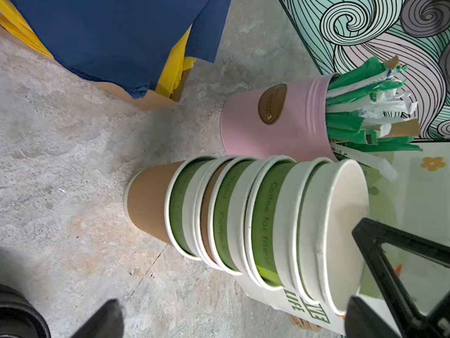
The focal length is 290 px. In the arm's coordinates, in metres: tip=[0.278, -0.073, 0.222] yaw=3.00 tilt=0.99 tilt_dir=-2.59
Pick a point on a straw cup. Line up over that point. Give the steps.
Straw cup: at (268, 131)
Where the gripper would land: (30, 233)
Gap right in the picture ≈ 0.225 m
Gap up in the picture ≈ 0.095 m
Picture right, in the arm's axes = (cos(yaw), sin(yaw)) = (cos(3.00), sin(3.00)) = (-0.990, 0.141)
Picture up, in the arm's axes = (-sin(yaw), cos(yaw)) = (-0.141, -0.990)
Move = gap right × picture right + gap up × picture up = 0.225 × (-0.990, 0.141) + 0.095 × (-0.141, -0.990) = (-0.236, -0.062) m
Goal = tip + move = (0.278, -0.073) + (-0.236, -0.062) = (0.042, -0.135) m
Distance to move = √((-0.236)² + (-0.062)²) = 0.244 m
Already lined up (within 0.02 m)? 0.244 ≥ 0.02, so no
